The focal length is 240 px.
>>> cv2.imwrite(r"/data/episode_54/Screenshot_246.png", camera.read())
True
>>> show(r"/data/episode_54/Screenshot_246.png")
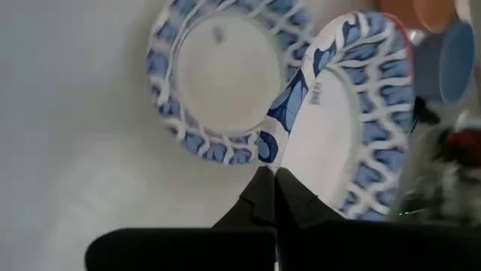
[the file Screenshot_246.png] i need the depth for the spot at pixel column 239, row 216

0.062 m

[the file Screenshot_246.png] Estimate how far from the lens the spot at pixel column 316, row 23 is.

0.335 m

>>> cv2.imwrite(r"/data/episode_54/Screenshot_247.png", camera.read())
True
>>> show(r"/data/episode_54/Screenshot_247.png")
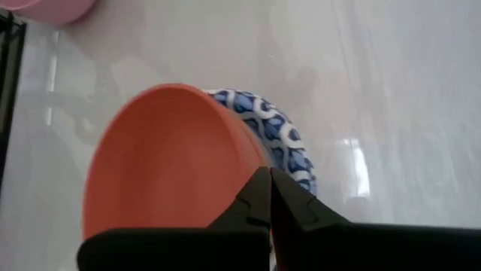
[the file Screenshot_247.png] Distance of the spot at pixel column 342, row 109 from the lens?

0.253 m

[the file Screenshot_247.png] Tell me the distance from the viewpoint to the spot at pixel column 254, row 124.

0.228 m

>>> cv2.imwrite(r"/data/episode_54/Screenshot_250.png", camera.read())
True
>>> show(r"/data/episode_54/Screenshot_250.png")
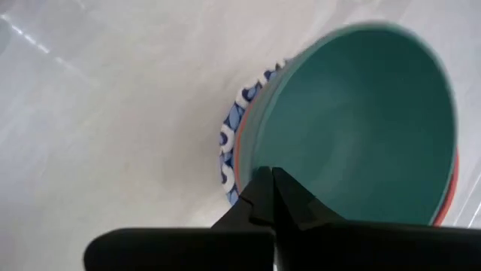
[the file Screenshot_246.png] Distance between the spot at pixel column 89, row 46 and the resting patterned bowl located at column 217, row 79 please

0.117 m

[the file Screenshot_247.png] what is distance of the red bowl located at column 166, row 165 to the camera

0.207 m

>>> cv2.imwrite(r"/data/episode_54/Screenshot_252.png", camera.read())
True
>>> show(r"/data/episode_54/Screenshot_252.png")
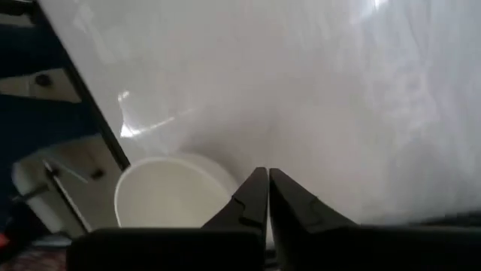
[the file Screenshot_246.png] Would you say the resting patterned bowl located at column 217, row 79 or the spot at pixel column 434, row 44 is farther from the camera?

the spot at pixel column 434, row 44

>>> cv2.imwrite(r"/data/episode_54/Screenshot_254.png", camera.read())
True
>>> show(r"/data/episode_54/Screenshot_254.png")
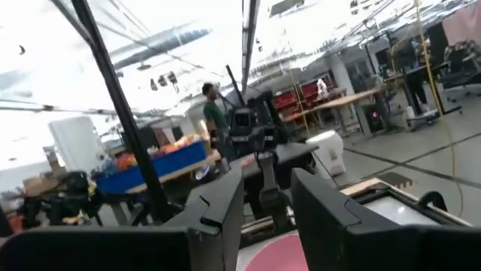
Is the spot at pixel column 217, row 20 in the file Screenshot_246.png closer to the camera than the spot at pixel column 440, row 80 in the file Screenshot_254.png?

yes

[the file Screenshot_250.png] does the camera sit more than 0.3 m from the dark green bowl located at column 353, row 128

no

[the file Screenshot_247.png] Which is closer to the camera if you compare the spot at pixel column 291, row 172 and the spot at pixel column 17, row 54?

the spot at pixel column 291, row 172

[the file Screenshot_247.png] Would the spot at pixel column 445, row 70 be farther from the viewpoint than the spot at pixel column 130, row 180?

yes

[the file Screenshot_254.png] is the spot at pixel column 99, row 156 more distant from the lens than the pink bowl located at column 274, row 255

yes

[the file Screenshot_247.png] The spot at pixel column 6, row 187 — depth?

0.343 m

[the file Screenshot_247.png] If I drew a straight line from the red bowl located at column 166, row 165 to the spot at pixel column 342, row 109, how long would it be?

0.184 m

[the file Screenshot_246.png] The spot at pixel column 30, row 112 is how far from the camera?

0.176 m

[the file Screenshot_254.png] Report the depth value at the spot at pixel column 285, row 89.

5.281 m

